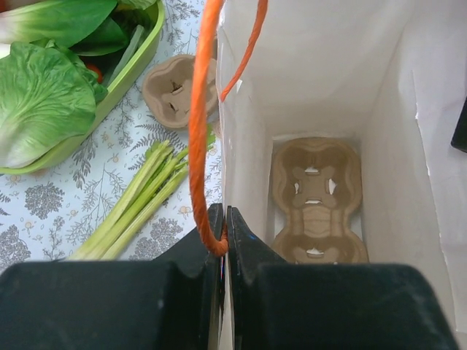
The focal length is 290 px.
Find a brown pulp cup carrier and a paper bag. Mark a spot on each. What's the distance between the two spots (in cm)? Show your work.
Brown pulp cup carrier: at (317, 178), depth ≈ 31.0 cm
Paper bag: at (367, 73), depth ≈ 23.7 cm
Difference across the image ≈ 9.0 cm
Depth difference = 31.0 − 23.7 = 7.3 cm
Straight-line distance = √(difference across the image² + depth difference²) = √(9.0² + 7.3²) = 11.6 cm
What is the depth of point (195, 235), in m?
0.100
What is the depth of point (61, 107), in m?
0.337
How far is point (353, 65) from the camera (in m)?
0.233
